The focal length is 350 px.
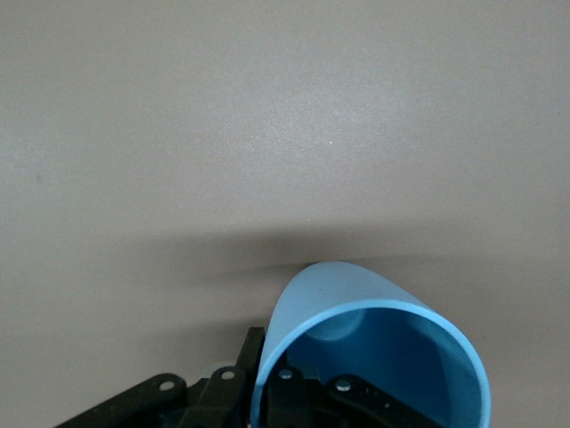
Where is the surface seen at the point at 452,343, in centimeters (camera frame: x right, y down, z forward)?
(6.4, 4.9, 13.3)

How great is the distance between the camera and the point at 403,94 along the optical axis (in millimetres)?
193

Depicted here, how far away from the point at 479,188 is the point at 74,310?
0.261m

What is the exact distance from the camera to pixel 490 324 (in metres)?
0.210

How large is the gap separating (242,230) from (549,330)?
0.197 m

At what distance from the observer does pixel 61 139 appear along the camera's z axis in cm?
20.4

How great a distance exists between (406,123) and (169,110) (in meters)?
0.136

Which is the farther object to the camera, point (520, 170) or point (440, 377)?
point (520, 170)

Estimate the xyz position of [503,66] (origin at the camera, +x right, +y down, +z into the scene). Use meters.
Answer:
(0.119, -0.083, 0.189)

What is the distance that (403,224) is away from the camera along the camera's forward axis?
0.668 feet

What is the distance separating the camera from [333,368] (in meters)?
0.201

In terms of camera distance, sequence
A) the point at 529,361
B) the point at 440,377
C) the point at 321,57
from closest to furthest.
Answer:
the point at 440,377 < the point at 321,57 < the point at 529,361

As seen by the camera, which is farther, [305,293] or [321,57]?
[321,57]

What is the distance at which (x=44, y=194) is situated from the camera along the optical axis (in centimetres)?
21.0

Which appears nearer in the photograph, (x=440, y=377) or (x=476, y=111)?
(x=440, y=377)

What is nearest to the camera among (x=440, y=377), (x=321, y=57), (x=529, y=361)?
(x=440, y=377)

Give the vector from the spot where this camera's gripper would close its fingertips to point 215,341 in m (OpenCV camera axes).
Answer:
(-0.035, 0.017, 0.055)

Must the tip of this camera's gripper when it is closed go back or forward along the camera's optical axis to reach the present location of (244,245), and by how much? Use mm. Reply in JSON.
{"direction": "forward", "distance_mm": 45}

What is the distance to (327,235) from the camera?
0.677 feet

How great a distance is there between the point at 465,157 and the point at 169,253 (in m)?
0.184

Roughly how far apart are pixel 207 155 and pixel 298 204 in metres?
0.061

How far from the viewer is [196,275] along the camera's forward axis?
0.213m

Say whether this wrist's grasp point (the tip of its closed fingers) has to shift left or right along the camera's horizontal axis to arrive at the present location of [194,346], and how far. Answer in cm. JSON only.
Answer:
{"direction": "left", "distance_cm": 4.9}

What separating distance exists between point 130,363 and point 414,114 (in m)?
0.234

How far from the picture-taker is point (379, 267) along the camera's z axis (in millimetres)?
208

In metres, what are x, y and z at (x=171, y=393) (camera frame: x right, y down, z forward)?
(-0.036, 0.055, 0.107)

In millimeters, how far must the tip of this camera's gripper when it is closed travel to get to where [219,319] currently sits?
62
